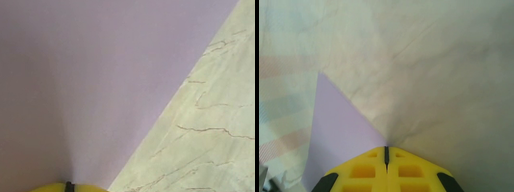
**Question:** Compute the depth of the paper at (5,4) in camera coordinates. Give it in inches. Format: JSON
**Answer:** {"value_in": 2.4}

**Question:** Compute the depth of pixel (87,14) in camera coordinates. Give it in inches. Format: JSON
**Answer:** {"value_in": 2.9}

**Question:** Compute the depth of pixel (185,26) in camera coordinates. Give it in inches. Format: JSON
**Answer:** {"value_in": 3.7}

